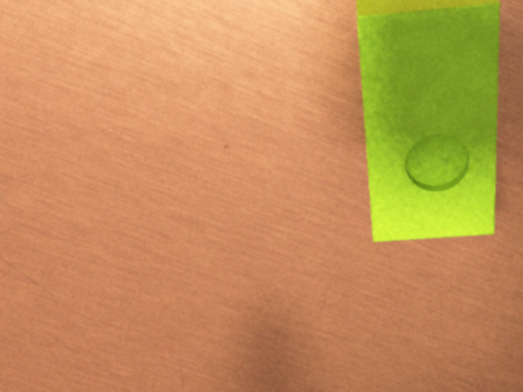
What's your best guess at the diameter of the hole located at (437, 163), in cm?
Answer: approx. 2 centimeters
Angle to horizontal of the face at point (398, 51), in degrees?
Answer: approx. 0°
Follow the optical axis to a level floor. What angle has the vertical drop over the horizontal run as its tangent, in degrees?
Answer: approx. 62°
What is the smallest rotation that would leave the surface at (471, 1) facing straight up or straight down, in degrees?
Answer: approx. 88°
